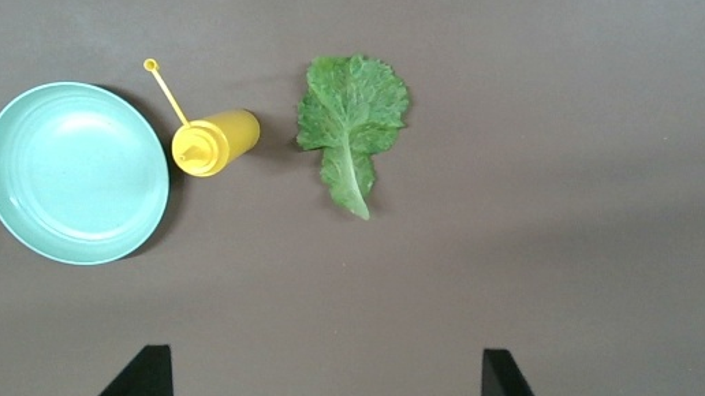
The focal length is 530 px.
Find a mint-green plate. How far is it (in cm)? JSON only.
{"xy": [77, 172], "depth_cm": 57.9}
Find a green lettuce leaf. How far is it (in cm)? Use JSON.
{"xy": [353, 108], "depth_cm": 55.5}
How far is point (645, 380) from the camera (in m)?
0.627
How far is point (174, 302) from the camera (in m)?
0.611
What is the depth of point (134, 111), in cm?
54.5
